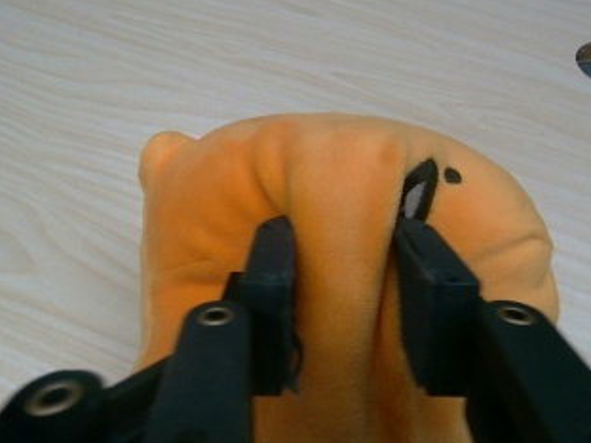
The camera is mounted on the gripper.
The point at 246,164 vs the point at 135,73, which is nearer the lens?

point at 246,164

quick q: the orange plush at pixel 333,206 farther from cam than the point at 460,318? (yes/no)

yes

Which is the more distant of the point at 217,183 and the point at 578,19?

point at 578,19

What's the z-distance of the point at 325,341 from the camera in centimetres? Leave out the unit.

9.1

